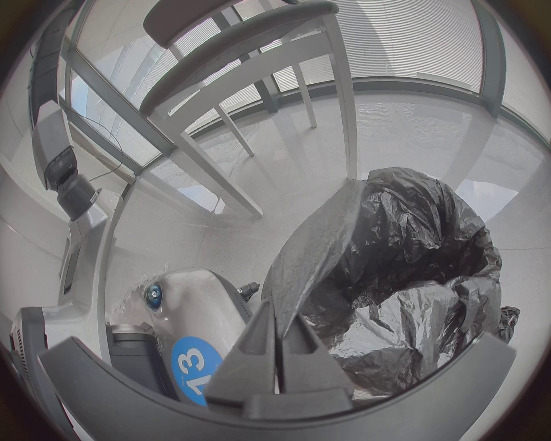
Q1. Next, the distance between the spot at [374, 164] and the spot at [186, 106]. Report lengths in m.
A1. around 0.531m

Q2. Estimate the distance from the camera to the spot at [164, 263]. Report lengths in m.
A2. around 0.618m

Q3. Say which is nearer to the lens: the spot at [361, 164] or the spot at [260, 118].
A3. the spot at [361, 164]

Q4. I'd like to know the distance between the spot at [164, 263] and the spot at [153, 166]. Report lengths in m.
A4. around 1.679m

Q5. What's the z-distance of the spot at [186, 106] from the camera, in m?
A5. around 0.193m

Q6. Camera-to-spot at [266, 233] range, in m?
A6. around 0.473m

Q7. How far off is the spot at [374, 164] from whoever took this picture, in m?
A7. around 0.417m

